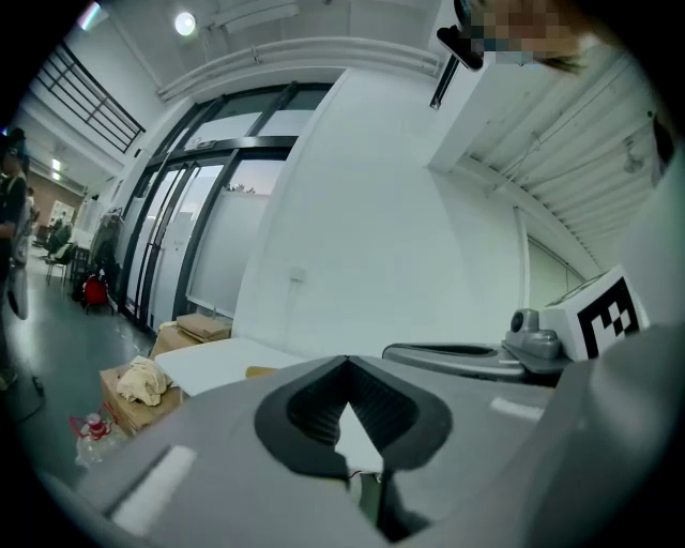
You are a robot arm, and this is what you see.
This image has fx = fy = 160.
Q: Next: point column 204, row 215 or point column 400, row 208, which is closer to the camera? Tell me briefly.
A: Closer: point column 400, row 208
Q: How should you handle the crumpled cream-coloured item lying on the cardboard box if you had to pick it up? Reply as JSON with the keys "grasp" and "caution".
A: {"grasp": "pinch a raised fold from above and lift slowly", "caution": "it looks soft and loose, so check that it doesn't slip or drag the box along"}
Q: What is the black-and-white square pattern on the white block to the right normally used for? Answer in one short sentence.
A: It's a marker that cameras detect to work out position and orientation.
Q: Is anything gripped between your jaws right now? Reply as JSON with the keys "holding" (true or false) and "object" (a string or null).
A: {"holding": false, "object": null}
Q: Point column 457, row 304 vs the spot at pixel column 214, row 360: is the first one farther from the camera?
A: yes
